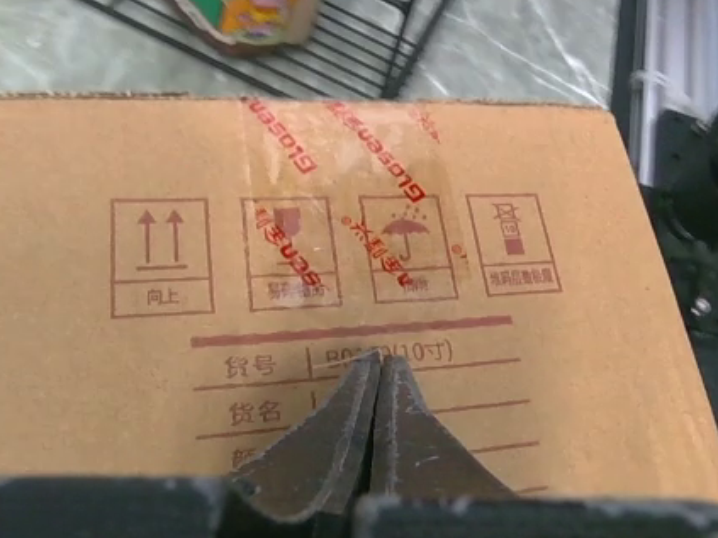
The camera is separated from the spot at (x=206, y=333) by 149mm.
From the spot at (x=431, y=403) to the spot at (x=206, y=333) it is 53mm.
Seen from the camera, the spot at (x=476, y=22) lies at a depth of 569mm.
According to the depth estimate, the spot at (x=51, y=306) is 146mm from the camera.
